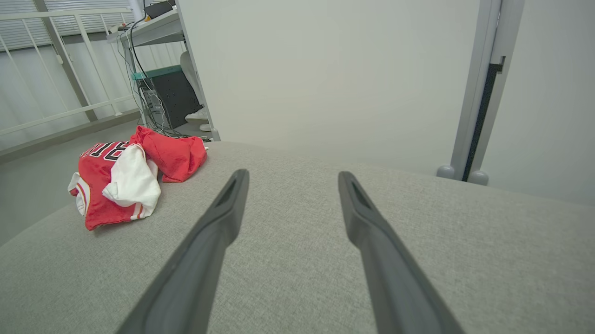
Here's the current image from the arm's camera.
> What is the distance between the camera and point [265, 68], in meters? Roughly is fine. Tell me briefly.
Point [265, 68] appears at a camera distance of 0.77 meters.
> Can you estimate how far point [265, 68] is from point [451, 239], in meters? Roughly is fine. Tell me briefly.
Point [451, 239] and point [265, 68] sit about 0.73 meters from each other.
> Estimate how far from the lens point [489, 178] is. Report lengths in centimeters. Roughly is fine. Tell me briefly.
From where the picture was taken, point [489, 178] is about 53 centimeters away.
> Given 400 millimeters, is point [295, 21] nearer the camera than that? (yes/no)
No
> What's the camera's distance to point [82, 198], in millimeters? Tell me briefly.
In camera coordinates, point [82, 198] has a depth of 349 millimeters.
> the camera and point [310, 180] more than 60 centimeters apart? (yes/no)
No
